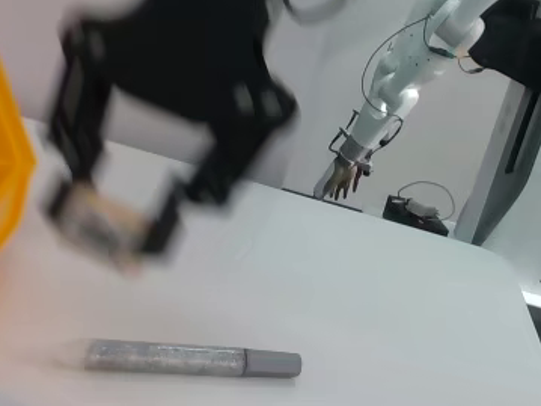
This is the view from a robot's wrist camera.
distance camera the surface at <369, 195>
I'd estimate 278.6 cm.
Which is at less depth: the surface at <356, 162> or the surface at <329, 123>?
The nearer one is the surface at <356, 162>.
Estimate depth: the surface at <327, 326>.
Estimated at 57.1 cm.
